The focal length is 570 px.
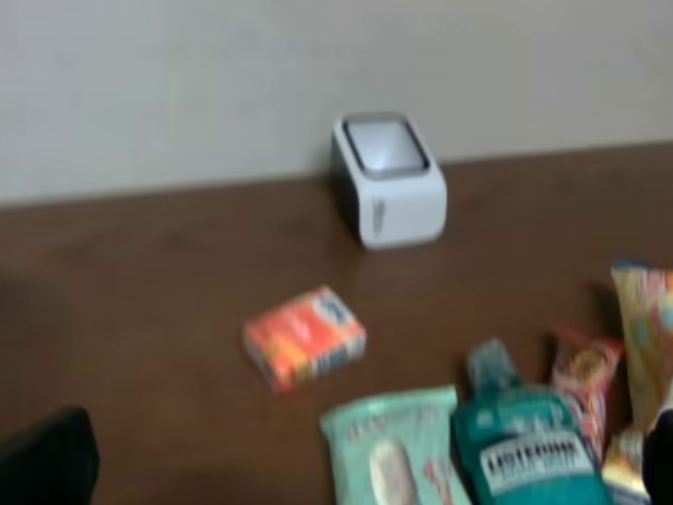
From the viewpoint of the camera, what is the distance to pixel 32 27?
498mm

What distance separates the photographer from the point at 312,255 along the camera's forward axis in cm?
52.9

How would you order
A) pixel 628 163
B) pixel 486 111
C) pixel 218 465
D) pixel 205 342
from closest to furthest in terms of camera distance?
pixel 218 465
pixel 205 342
pixel 486 111
pixel 628 163

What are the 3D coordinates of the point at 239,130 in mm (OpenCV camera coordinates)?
(-102, -129, 606)

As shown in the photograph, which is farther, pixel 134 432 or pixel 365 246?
pixel 365 246

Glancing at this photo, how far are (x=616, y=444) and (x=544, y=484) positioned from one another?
0.242 ft

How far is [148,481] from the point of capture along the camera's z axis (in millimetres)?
335

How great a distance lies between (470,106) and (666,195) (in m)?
0.27

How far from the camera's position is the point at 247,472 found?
0.34m

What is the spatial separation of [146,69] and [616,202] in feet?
1.75

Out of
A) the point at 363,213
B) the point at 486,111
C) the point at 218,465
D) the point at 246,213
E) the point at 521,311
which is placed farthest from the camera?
the point at 486,111

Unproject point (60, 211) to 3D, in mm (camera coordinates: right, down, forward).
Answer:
(-267, -40, 563)

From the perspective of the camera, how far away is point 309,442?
36.0 cm

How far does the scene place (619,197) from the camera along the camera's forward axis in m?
0.66

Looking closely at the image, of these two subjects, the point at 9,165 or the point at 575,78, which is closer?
the point at 9,165

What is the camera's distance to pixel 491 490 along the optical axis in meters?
0.31

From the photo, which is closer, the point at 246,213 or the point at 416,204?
the point at 416,204

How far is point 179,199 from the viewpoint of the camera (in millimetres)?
596

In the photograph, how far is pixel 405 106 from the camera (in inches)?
25.63

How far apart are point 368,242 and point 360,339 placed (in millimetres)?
147

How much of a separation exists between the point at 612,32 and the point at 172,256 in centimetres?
58.8

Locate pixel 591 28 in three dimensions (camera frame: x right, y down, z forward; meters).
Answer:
(0.311, -0.273, 0.670)

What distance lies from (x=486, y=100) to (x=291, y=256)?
33.1cm
